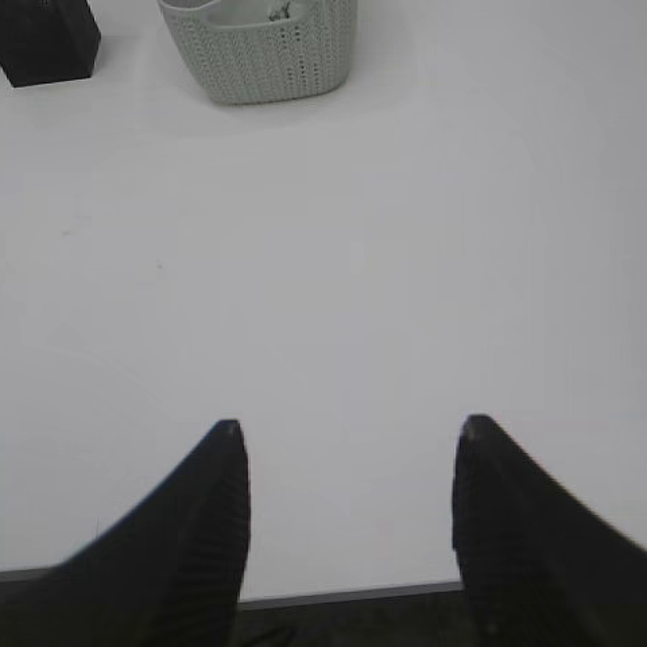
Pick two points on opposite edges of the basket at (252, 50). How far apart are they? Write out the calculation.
Real size ≈ 13.1 cm
Opposite edges: (181, 51), (351, 51)
Apparent size = 351 − 181 = 170 px
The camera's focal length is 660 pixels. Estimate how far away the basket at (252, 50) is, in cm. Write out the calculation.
Distance = focal length × real size / apparent size = 660 × 13.1 / 170 = 50.9 cm
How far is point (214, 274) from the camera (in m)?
0.443
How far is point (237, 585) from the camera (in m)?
0.110
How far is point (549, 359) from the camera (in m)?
0.380
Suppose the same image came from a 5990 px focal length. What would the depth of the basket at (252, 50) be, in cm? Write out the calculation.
Distance = focal length × real size / apparent size = 5990 × 13.1 / 170 = 461.6 cm
